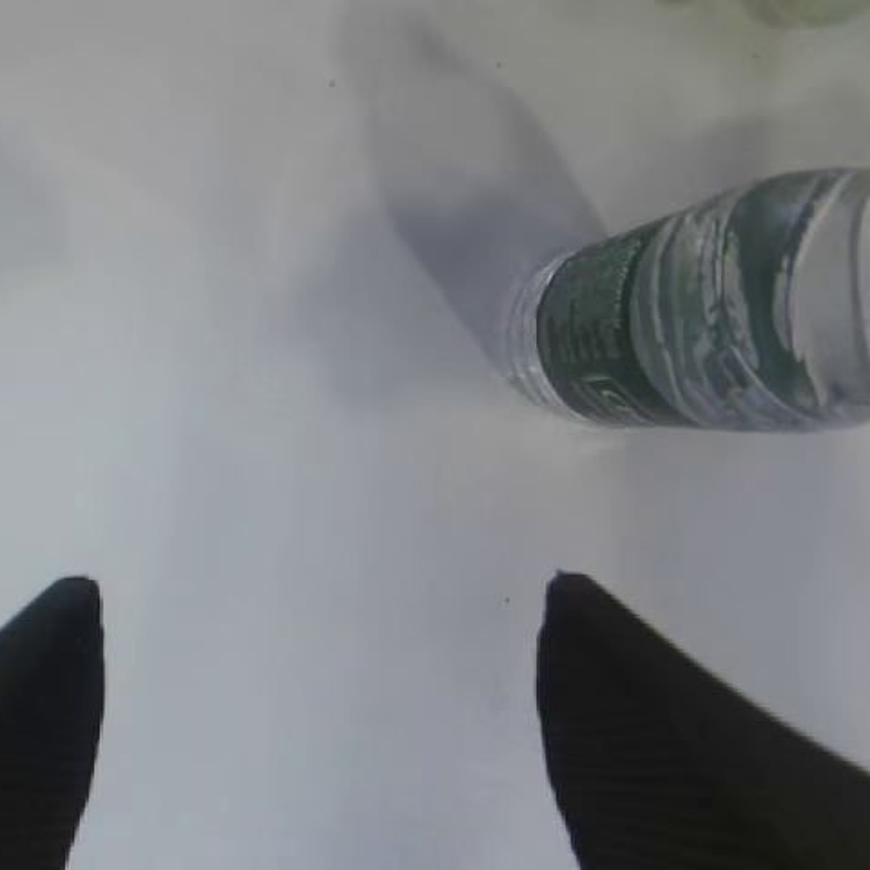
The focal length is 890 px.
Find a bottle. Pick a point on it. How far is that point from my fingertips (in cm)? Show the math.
Where the fingertips would meet: pixel (323, 640), depth ~ 12.0 cm
Bottle: pixel (734, 312), depth ~ 18.5 cm
Forward = object depth - fingertip depth = 18.5 - 12.0 = 6.5 cm
Right of the fingertips ~ 8.6 cm
Down from the fingertips ~ -5.1 cm
Straight-line distance = sqrt(forward**2 + right**2 + down**2) = sqrt(6.5**2 + 8.6**2 + (-5.1)**2) = 11.9 cm
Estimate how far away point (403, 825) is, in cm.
28.4
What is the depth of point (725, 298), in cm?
18.7
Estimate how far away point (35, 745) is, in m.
0.09
